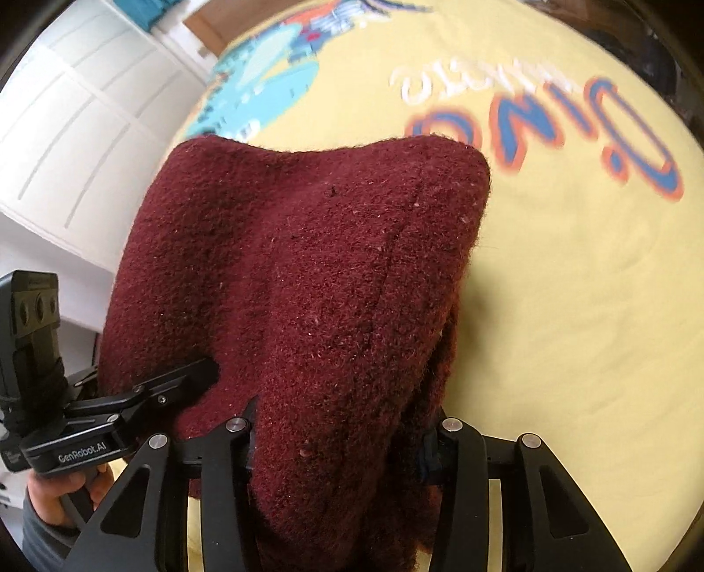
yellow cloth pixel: x=572, y=286
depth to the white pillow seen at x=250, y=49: white pillow not visible
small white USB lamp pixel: small white USB lamp not found
